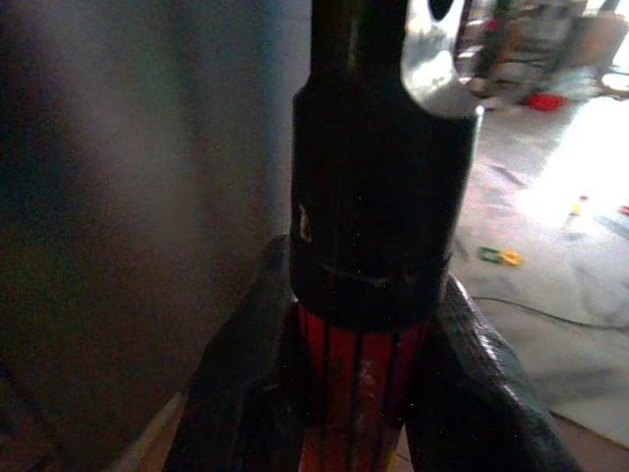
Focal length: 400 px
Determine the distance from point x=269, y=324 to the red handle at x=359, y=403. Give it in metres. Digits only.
0.021
